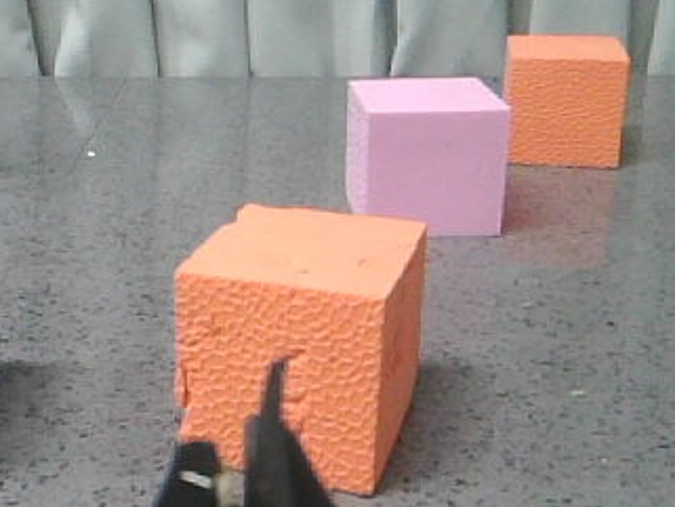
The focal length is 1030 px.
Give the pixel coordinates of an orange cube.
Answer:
(301, 348)

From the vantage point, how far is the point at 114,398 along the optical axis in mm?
333

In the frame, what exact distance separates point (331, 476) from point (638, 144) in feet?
1.282

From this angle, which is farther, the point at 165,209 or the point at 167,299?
the point at 165,209

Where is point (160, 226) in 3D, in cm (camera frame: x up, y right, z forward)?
(1.3, -8.3, 47.9)

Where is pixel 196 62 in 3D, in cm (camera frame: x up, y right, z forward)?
(14.4, -10.6, 76.9)

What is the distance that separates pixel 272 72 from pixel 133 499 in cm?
53.1

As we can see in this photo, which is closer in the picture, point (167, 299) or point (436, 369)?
point (436, 369)

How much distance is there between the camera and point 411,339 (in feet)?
1.049

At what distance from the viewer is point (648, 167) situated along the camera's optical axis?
1.892 ft

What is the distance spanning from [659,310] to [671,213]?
0.375 ft

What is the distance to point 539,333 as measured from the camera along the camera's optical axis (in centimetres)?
38.9

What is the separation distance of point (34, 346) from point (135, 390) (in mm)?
51

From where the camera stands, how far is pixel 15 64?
758mm

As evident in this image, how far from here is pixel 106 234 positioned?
1.536ft

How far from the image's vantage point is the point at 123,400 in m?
0.332

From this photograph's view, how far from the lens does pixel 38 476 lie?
0.959 feet

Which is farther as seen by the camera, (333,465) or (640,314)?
(640,314)
